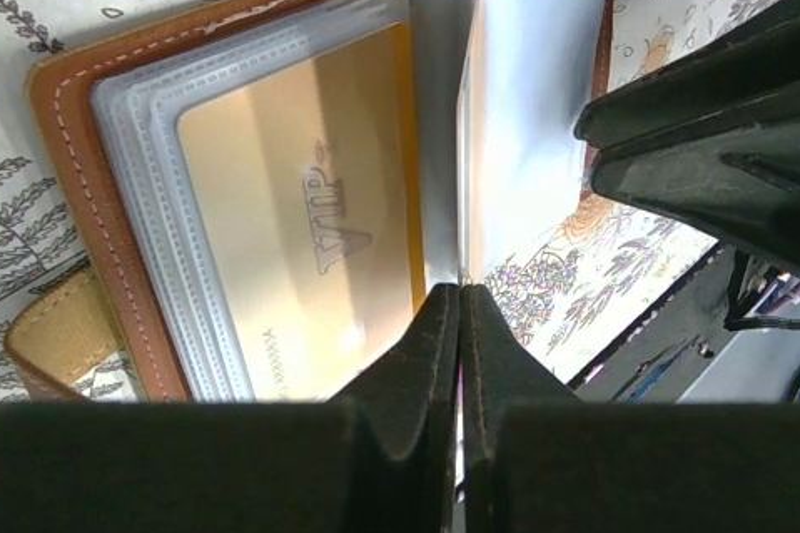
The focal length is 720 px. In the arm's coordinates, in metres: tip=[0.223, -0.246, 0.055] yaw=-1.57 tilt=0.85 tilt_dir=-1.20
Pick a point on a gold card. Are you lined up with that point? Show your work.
Gold card: at (298, 208)
Where the gripper would land if lowered vertically: (368, 227)
Gap right in the picture ≈ -0.018 m
Gap up in the picture ≈ 0.014 m
Picture right, in the arm's axes = (cos(yaw), sin(yaw)) = (cos(-1.57), sin(-1.57)) = (0.001, -1.000)
Picture up, in the arm's axes = (-sin(yaw), cos(yaw)) = (1.000, 0.001)
Move = gap right × picture right + gap up × picture up = -0.018 × (0.001, -1.000) + 0.014 × (1.000, 0.001) = (0.014, 0.018) m
Target = tip + move = (0.223, -0.246) + (0.014, 0.018) = (0.237, -0.228) m
Length of the move = √(0.014² + 0.018²) = 0.023 m
Lined up (within 0.02 m)? 0.023 ≥ 0.02, so no
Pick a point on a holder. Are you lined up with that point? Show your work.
Holder: at (72, 149)
Where the gripper would land if lowered vertically: (368, 227)
Gap right in the picture ≈ -0.052 m
Gap up in the picture ≈ 0.040 m
Picture right, in the arm's axes = (cos(yaw), sin(yaw)) = (cos(-1.57), sin(-1.57)) = (0.001, -1.000)
Picture up, in the arm's axes = (-sin(yaw), cos(yaw)) = (1.000, 0.001)
Move = gap right × picture right + gap up × picture up = -0.052 × (0.001, -1.000) + 0.040 × (1.000, 0.001) = (0.040, 0.052) m
Target = tip + move = (0.223, -0.246) + (0.040, 0.052) = (0.263, -0.194) m
Length of the move = √(0.040² + 0.052²) = 0.066 m
Lined up (within 0.02 m)? 0.066 ≥ 0.02, so no
